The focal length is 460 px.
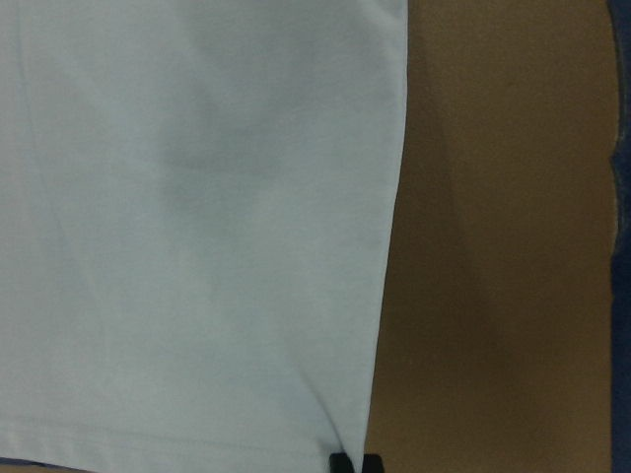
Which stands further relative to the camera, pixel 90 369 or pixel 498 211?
pixel 90 369

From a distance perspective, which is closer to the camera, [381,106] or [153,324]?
[381,106]

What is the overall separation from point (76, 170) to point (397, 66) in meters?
0.16

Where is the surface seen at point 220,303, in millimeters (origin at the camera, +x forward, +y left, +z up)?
(218, 46, -32)

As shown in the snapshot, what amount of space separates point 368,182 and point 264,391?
4.27 inches

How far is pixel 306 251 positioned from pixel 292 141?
0.05 meters

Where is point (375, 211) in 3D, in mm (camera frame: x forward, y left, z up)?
(204, -26, 11)

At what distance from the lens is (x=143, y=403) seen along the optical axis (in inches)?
8.89

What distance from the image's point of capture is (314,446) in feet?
0.68

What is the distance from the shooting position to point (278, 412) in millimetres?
212

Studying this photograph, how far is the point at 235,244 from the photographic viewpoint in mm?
216

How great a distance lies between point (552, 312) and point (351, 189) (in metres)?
0.10

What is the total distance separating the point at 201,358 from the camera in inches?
8.66

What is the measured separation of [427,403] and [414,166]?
106 millimetres

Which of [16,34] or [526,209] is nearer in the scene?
[526,209]

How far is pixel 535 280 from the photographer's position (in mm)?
194

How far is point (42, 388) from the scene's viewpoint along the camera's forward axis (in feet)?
0.77

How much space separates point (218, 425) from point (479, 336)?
12.9 cm

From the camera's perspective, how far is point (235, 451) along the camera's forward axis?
21.7 centimetres

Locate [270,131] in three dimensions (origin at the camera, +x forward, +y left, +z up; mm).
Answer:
(211, 21, 48)

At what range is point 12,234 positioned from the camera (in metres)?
0.24
